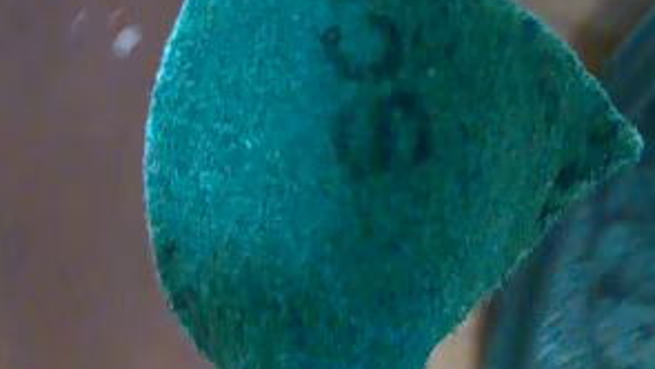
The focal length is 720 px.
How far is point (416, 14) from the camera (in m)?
0.08
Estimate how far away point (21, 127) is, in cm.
21.9
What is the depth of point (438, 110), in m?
0.08
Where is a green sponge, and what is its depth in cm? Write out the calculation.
Location: (387, 125)
Opposite edges: (153, 91), (453, 323)
Size in the image = sqrt((453 - 153)^2 + (323 - 91)^2) = 379 px
Real size: about 4.3 cm
Depth = focal length * real size / size in the image = 720 * 4.3 / 379 = 8.2 cm
